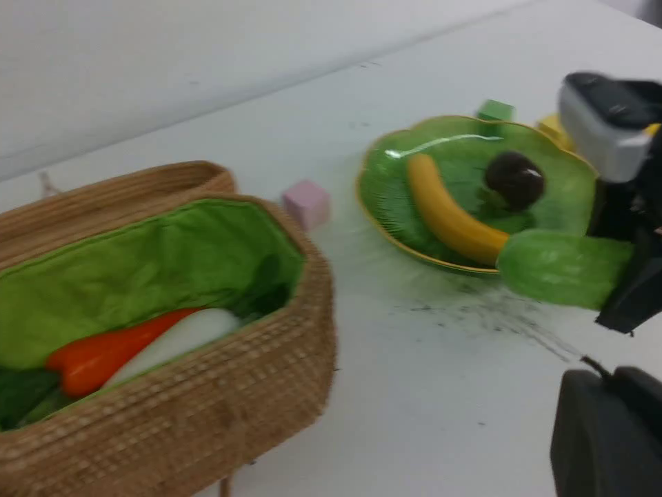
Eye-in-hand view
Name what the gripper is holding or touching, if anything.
A green, rounded object.
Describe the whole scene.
A brown woven basket with a green lining sits on a pale surface, holding a red-orange item, a white item and some dark green ones. To its right is a green plate with a yellow banana-like item and a dark round item, and black gripper parts reach in from the right edge. A few small coloured blocks, including pink and green ones, are also on the surface.
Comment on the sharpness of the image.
Somewhat soft and blurry.
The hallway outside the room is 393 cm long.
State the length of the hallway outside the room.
The hallway outside the room is 393 cm long.
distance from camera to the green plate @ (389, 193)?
64.7 centimeters.
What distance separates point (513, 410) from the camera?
48.1 centimeters.
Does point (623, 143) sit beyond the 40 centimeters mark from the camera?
No.
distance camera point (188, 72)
76.7 centimeters.
